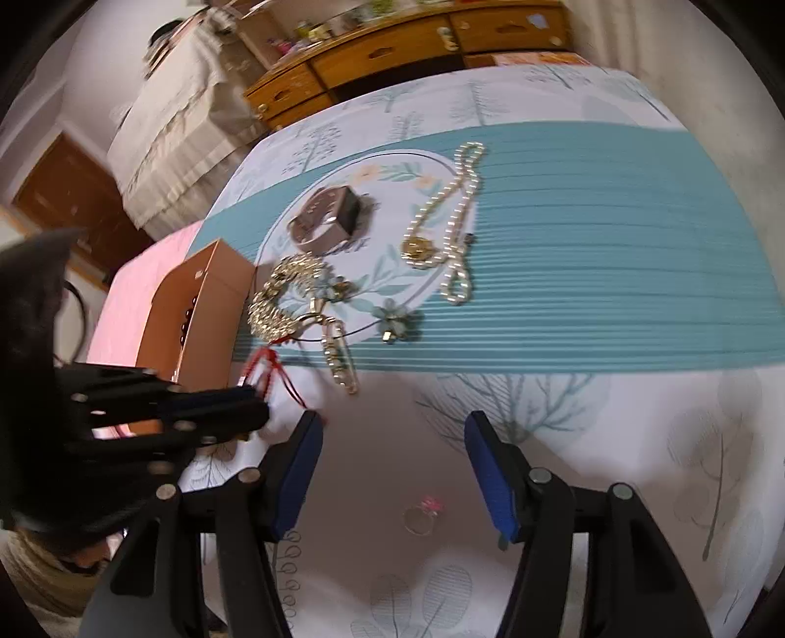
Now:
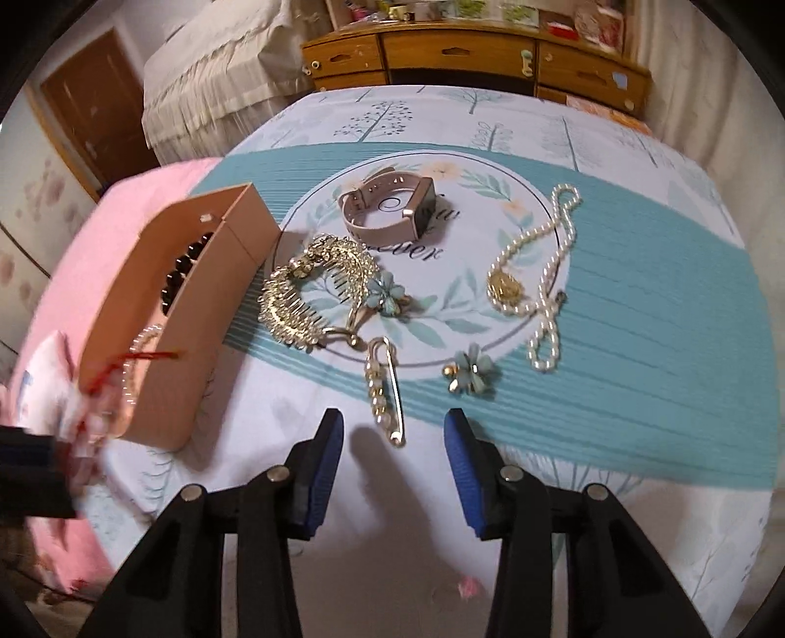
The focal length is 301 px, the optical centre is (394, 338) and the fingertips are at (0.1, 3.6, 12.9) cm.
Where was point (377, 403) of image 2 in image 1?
[334, 366]
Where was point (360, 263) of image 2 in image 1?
[311, 269]
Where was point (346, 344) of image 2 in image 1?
[314, 325]
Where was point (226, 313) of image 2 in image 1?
[229, 339]
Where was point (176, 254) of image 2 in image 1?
[184, 310]
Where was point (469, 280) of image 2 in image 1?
[391, 253]
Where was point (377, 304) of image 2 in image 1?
[323, 295]
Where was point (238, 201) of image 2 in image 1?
[213, 255]
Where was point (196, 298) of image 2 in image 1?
[201, 336]
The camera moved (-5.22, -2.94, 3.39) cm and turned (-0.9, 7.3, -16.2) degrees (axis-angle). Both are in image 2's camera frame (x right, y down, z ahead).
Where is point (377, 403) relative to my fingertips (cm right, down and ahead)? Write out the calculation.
In image 1: (334, 366)
Lens distortion: small
Without the rotation = (334, 366) rotated by (0.9, -7.3, 16.2) degrees = (288, 338)
Parallax in x = 288 - 377 = -89 px
Pixels from centre = 288 - 394 = -106 px
Depth = (focal length × move right - pixels from centre × move ahead) / parallax = (301 × (-5.22) - (-106) × 3.39) / (-89) = (-1571.22 - (-359.34)) / (-89) = -1211.88 / (-89) = 13.6 cm
Right of the camera = (x - centre x) × depth / focal length = (377 - 394) × 13.6 / 301 = -0.8 cm
Down from the camera = (y - centre y) × depth / focal length = (403 - 338) × 13.6 / 301 = 2.9 cm
From the fingertips = (right, down, depth) - fingertips = (-0.8, 2.9, 13.6) - (0.1, 3.6, 12.9) = (-0.9, -0.7, 0.7) cm
Would the fingertips close on that exact spot? maybe
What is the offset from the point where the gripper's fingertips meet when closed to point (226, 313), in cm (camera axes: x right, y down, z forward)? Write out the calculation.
In image 1: (229, 339)
Lens distortion: too large to triangulate
Depth by eye ≈ 17.0 cm
Right of the camera ≈ -10.7 cm
Down from the camera ≈ -1.6 cm
From the fingertips = (right, down, depth) - fingertips = (-10.7, -1.6, 17.0) - (0.1, 3.6, 12.9) = (-10.8, -5.2, 4.1) cm
Would the fingertips close on that exact spot? no
